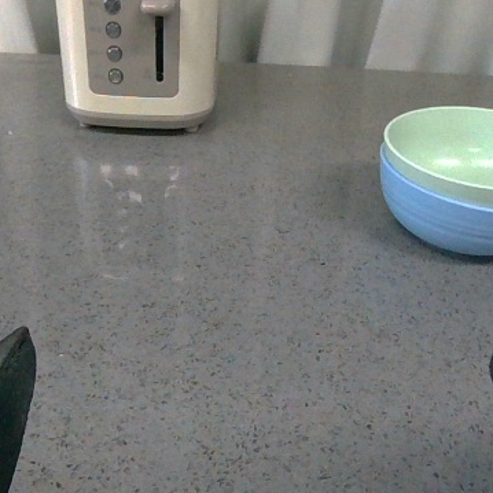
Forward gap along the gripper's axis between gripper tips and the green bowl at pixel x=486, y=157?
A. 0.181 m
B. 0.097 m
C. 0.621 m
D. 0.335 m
D.
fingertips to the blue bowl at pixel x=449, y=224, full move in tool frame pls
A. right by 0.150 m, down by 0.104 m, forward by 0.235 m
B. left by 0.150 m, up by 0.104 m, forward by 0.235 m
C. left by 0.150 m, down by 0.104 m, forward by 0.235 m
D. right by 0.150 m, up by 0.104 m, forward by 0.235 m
A.
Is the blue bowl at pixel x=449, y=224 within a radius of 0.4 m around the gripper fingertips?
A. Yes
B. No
A.
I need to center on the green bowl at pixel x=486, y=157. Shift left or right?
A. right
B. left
A.
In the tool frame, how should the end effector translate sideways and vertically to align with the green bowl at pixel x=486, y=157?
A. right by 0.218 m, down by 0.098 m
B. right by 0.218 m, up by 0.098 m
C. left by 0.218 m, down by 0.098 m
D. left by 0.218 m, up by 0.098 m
A.
